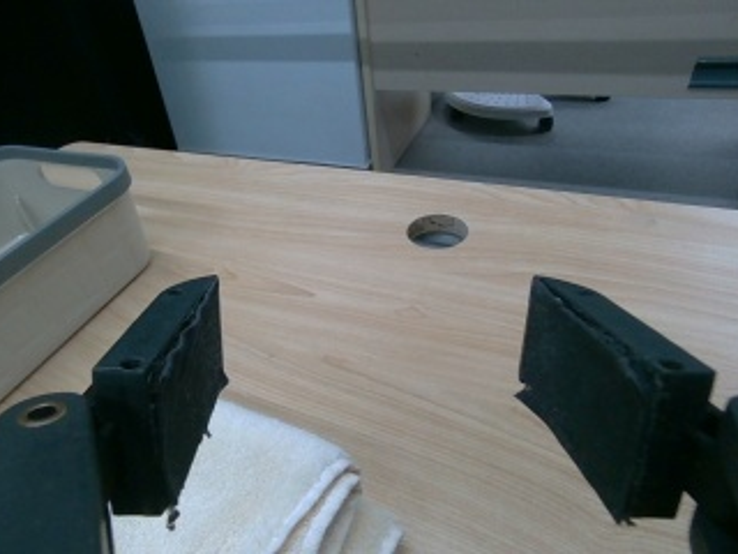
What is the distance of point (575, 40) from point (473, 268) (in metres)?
1.080

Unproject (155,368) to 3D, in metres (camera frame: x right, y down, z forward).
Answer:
(-0.030, 0.013, 0.068)

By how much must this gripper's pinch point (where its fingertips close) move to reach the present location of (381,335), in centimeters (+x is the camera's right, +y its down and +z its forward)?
(0.8, 3.2, 21.9)

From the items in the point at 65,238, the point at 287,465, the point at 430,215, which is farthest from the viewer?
the point at 430,215

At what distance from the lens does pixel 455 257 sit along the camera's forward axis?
0.389m

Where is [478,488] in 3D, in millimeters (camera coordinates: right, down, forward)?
(53, 102, 247)

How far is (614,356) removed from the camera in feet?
0.244

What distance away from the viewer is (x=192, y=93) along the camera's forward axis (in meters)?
1.612

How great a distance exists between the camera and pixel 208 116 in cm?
165.0

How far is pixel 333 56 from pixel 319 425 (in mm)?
1337

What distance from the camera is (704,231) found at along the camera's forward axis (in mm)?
387

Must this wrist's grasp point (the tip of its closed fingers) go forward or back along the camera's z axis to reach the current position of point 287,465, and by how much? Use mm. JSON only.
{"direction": "forward", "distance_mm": 92}

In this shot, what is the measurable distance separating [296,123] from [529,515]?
150.0 centimetres

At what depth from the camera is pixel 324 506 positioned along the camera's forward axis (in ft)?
0.634

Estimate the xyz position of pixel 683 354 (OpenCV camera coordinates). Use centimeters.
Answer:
(4.2, 1.0, 7.1)

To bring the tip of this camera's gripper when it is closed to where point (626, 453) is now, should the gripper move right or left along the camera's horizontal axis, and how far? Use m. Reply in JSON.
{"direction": "right", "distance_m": 0.036}

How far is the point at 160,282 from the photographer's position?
1.309 ft

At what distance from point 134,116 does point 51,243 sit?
1.215 m

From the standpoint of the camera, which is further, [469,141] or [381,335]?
[469,141]

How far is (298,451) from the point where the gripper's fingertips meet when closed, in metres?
0.121

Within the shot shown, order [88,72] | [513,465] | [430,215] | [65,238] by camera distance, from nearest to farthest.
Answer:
[513,465] → [65,238] → [430,215] → [88,72]

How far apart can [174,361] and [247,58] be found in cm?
160.2

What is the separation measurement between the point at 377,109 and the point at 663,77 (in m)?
0.722

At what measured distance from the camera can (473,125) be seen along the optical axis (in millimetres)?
1906

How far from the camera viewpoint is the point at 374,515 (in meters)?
0.218

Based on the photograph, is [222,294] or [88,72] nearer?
[222,294]

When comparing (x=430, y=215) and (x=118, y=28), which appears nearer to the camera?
(x=430, y=215)
